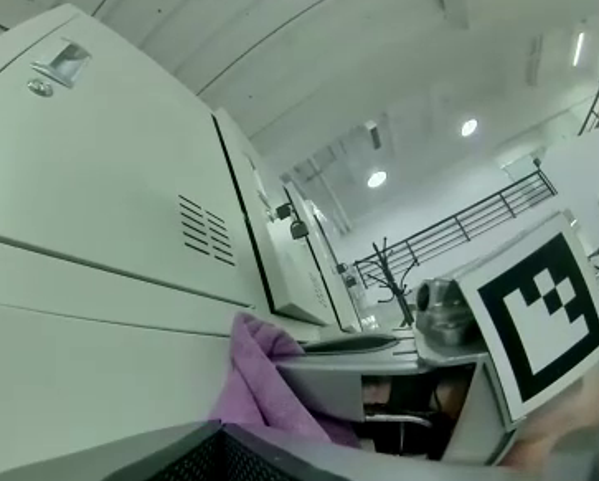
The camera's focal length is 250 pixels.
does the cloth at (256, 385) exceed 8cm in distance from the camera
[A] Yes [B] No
A
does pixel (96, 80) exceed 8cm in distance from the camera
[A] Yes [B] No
A
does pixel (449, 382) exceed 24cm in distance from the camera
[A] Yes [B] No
B
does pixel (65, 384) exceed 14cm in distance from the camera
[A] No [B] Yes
A
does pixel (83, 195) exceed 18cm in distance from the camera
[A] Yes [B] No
B
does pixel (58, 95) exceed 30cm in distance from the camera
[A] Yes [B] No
B
